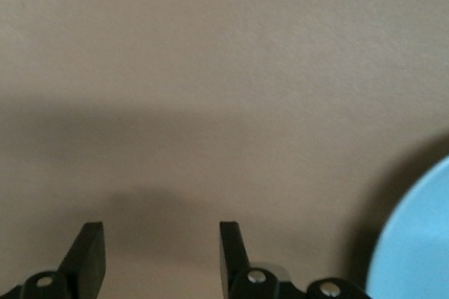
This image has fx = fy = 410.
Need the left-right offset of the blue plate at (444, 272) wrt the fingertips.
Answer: 15.2 centimeters to the right
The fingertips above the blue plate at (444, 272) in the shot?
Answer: yes
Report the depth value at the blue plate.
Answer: 22.0 centimeters
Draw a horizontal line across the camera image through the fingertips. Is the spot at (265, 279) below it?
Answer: yes
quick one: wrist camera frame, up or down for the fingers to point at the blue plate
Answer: down
